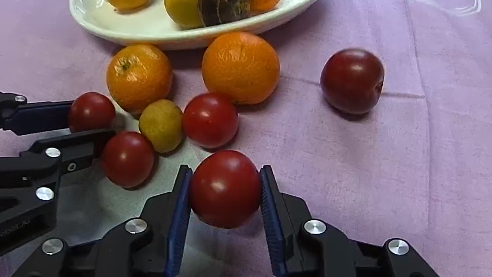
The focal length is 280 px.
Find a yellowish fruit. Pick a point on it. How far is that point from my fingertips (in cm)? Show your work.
Where the fingertips would meet: at (228, 180), depth ≈ 12.9 cm
Yellowish fruit: at (161, 125), depth ≈ 14.7 cm
Ahead = object depth - fingertip depth = 14.7 - 12.9 = 1.8 cm
Right of the fingertips ≈ -3.5 cm
Down from the fingertips ≈ -2.5 cm
Distance = √(ahead² + right² + down²) = √(1.8² + (-3.5)² + (-2.5)²) = 4.7 cm
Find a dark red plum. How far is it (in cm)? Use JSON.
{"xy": [352, 80], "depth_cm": 14.3}
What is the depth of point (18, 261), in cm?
11.7
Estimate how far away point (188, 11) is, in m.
0.19
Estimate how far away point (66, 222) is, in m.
0.14
